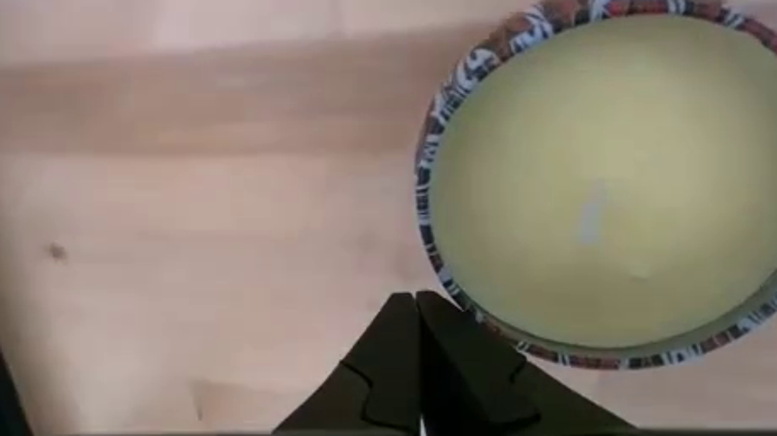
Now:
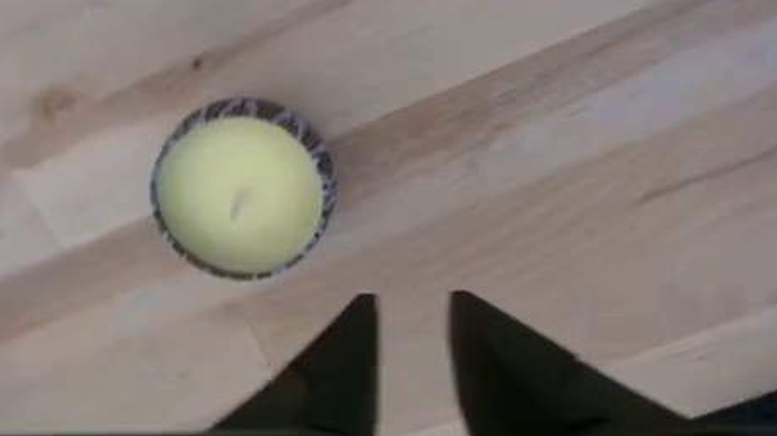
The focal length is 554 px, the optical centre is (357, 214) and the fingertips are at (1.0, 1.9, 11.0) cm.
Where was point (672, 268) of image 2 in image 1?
out of view
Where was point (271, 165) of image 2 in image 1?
out of view
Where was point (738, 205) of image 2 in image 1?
out of view
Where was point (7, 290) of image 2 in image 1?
[213, 75]
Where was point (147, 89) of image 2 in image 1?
out of view
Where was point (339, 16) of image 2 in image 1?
out of view
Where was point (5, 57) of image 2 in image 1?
out of view
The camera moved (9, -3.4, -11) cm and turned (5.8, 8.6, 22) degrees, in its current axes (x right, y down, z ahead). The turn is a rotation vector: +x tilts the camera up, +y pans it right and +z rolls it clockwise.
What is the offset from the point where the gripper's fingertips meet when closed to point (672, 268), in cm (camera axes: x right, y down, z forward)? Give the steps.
In image 1: out of view, so can't triangulate
Estimated depth: about 23.0 cm
Right of the camera = (x - centre x) * depth / focal length = (672 - 357) * 23.0 / 554 = 13.1 cm
Down from the camera = (y - centre y) * depth / focal length = (268 - 214) * 23.0 / 554 = 2.2 cm
From the fingertips = (right, down, depth) - fingertips = (13.1, 2.2, 23.0) - (1.0, 1.9, 11.0) = (12.1, 0.3, 12.0) cm
Is that point where the fingertips would close? no
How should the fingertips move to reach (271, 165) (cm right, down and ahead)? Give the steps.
In image 1: out of view, so can't triangulate
Estimated depth: about 18.8 cm
Right of the camera = (x - centre x) * depth / focal length = (271 - 357) * 18.8 / 554 = -2.9 cm
Down from the camera = (y - centre y) * depth / focal length = (165 - 214) * 18.8 / 554 = -1.7 cm
From the fingertips = (right, down, depth) - fingertips = (-2.9, -1.7, 18.8) - (1.0, 1.9, 11.0) = (-3.9, -3.6, 7.8) cm
Is that point where the fingertips would close? no
